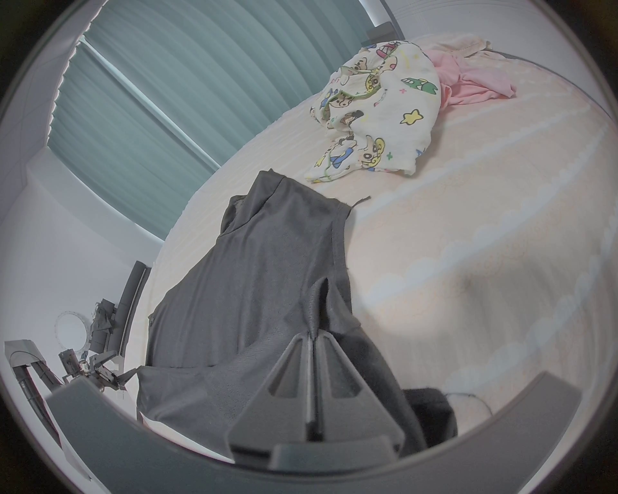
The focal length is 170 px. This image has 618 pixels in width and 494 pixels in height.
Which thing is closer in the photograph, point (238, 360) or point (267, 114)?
point (238, 360)

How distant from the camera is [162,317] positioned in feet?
1.072

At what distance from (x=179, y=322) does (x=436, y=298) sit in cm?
38.7

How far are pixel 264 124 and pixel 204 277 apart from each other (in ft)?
4.676

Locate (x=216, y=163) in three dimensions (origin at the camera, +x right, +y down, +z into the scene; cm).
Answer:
(-87.4, -79.5, 137.2)

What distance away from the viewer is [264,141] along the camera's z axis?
2.174 ft

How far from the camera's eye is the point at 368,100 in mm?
189

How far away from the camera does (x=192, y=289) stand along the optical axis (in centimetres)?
27.8

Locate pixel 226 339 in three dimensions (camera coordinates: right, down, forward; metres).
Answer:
(-0.094, 0.107, 0.166)

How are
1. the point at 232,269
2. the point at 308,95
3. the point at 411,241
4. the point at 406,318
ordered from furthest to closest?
1. the point at 308,95
2. the point at 232,269
3. the point at 411,241
4. the point at 406,318

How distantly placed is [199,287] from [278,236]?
198 millimetres

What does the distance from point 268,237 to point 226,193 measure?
40.3 cm

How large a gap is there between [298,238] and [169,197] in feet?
7.021

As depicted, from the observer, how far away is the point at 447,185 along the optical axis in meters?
0.119

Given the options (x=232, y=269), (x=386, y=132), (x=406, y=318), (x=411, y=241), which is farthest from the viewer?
(x=232, y=269)

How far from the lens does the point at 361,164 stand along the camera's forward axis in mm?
179

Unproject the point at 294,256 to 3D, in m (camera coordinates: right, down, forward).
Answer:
(-0.014, 0.009, 0.169)

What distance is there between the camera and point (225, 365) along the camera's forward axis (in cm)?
14.1

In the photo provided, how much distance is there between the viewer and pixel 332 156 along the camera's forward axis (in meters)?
0.208

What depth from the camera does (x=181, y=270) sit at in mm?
396

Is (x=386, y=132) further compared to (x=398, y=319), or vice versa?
(x=386, y=132)

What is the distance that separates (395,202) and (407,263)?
6.1 centimetres

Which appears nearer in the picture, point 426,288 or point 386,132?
point 426,288
